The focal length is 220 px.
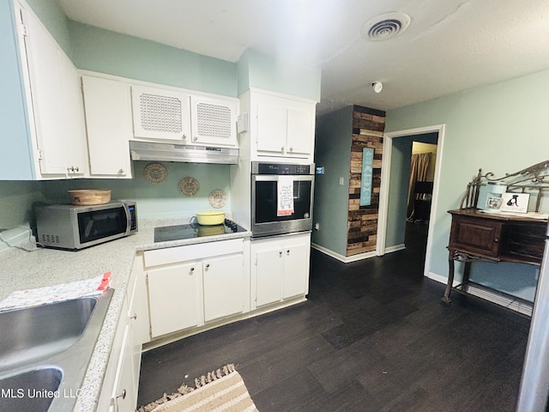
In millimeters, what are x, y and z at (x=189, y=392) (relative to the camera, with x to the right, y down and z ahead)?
(-544, 1190, 1422)

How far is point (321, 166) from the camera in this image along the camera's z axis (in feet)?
13.2

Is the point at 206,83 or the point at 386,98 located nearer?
the point at 206,83

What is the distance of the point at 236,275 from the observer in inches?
79.2

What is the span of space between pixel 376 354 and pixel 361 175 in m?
2.45

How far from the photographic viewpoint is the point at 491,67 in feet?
6.88

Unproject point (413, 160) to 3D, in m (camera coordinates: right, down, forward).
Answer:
(4.34, -1.41, 6.99)

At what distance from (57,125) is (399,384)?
2.65 m

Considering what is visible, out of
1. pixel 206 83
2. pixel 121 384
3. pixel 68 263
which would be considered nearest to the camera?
pixel 121 384

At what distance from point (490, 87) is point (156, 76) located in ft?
11.2

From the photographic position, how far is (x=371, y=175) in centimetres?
358

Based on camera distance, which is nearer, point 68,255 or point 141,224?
point 68,255

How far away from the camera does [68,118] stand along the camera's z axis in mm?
1383

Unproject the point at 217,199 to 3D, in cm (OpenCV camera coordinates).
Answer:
(-61, -7, 240)

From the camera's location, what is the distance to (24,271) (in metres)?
1.15

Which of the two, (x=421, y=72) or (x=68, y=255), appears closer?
(x=68, y=255)

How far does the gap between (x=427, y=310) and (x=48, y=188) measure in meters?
3.61

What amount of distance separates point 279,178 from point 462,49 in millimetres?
1830

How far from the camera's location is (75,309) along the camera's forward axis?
36.4 inches

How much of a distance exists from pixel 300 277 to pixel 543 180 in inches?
98.3

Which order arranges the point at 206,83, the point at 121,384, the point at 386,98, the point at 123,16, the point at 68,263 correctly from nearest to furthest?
the point at 121,384 → the point at 68,263 → the point at 123,16 → the point at 206,83 → the point at 386,98

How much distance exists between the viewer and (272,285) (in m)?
2.22

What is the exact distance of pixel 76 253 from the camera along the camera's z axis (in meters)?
1.42
